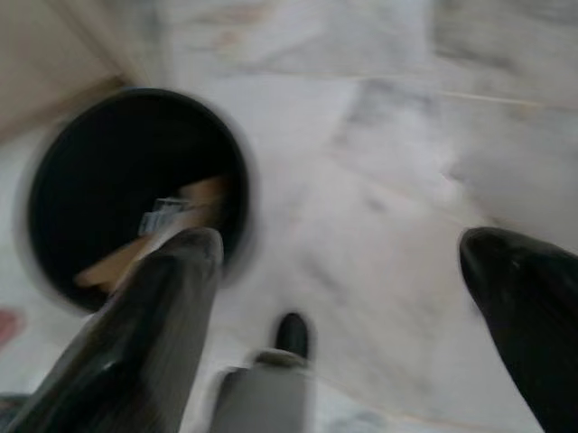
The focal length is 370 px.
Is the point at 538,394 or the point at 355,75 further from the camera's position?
the point at 355,75

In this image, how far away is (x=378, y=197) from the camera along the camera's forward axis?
26.97 inches

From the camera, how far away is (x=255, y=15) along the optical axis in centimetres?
81.6

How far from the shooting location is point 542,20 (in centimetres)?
84.7

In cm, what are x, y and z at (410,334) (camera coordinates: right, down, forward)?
(21.9, 21.3, 64.2)

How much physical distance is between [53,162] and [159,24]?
508 mm

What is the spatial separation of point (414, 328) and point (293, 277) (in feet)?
0.751

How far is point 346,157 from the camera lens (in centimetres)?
70.1

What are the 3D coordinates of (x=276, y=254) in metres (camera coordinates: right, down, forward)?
(-0.015, 0.077, 0.672)

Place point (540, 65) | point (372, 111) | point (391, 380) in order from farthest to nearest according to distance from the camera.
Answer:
1. point (540, 65)
2. point (372, 111)
3. point (391, 380)

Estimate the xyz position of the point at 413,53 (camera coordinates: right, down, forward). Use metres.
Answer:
(0.262, -0.323, 0.751)

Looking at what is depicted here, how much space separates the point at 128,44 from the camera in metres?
0.828

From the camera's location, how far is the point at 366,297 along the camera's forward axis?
25.77 inches

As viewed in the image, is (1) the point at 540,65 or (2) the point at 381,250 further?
(1) the point at 540,65

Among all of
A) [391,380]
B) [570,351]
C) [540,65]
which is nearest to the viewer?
[570,351]

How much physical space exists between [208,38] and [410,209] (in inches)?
22.41

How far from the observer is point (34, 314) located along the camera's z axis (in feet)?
2.260

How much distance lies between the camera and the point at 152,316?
2.42 inches

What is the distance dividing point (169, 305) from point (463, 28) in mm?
934

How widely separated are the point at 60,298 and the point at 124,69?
0.582 meters

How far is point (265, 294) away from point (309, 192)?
20.2 cm

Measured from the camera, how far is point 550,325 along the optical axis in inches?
2.59

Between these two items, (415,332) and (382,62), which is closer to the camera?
(415,332)
